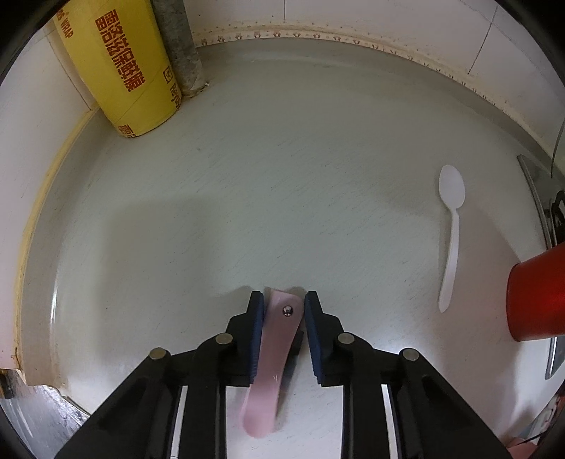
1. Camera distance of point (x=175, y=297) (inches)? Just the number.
4.8
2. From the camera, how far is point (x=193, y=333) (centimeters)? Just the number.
11.7
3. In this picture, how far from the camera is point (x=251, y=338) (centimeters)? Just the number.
8.2
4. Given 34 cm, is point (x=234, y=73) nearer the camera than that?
yes
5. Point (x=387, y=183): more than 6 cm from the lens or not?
yes
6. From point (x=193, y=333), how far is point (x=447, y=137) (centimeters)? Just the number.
26.9
